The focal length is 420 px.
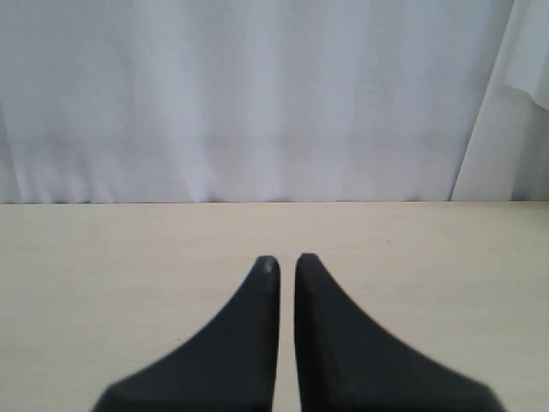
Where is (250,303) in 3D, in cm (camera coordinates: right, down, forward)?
(-0.5, 2.4, 8.8)

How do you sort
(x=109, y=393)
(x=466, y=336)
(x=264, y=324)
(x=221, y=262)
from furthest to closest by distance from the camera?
(x=221, y=262) → (x=466, y=336) → (x=264, y=324) → (x=109, y=393)

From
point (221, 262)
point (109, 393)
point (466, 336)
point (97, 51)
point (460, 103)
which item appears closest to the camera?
point (109, 393)

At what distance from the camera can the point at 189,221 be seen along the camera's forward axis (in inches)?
25.84

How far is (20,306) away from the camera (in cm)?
46.4

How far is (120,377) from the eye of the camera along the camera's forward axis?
376 millimetres

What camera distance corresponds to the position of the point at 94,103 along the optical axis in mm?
649

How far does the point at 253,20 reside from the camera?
611 millimetres

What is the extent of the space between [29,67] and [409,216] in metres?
0.62

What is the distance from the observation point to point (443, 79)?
66.5 cm

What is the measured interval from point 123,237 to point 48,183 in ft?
0.64

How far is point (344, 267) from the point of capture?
545mm

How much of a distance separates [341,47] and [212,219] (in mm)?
328

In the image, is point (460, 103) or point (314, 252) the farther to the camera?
point (460, 103)

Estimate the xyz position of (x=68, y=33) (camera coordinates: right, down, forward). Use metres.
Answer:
(-0.291, -0.219, 0.604)

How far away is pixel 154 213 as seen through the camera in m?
0.68

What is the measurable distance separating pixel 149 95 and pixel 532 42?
57.5cm

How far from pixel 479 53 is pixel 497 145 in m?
0.16

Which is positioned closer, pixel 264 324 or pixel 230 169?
pixel 264 324

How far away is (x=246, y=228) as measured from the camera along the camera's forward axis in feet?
2.09

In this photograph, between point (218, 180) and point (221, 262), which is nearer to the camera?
point (221, 262)

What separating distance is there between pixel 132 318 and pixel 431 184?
1.771 feet

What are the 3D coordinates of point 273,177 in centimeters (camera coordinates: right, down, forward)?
(-0.1, -1.9, 72.1)
